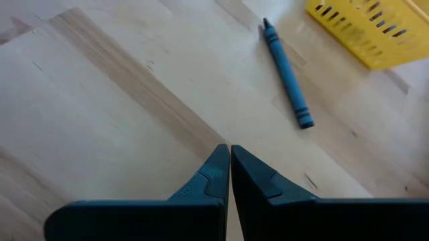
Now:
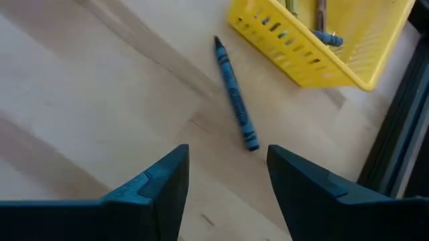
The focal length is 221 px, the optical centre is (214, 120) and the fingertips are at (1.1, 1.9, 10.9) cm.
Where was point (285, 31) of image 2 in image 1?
[382, 10]
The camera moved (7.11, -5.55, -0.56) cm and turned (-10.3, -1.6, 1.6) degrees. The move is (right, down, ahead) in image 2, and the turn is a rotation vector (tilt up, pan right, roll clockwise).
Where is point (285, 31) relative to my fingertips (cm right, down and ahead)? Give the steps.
Same point in image 1: (382, 10)
Lens distortion: small
Without the rotation = (382, 10) rotated by (10.3, 1.6, -1.6) degrees = (409, -54)
Disparity in x = 409 - 285 = 124 px
Pixels from centre = 409 - 214 = 195 px
Depth = (focal length · move right - pixels from centre · move ahead) / disparity = (221 · 7.11 - 195 · (-0.56)) / 124 = (1571.31 - (-109.2)) / 124 = 1680.51 / 124 = 13.6 cm
Right of the camera = (x - centre x) · depth / focal length = (285 - 214) · 13.6 / 221 = 4.4 cm
Down from the camera = (y - centre y) · depth / focal length = (31 - 120) · 13.6 / 221 = -5.5 cm
From the fingertips = (right, down, depth) - fingertips = (4.4, -5.5, 13.6) - (1.1, 1.9, 10.9) = (3.3, -7.4, 2.7) cm
If I closed now, would that point be between the fingertips? no
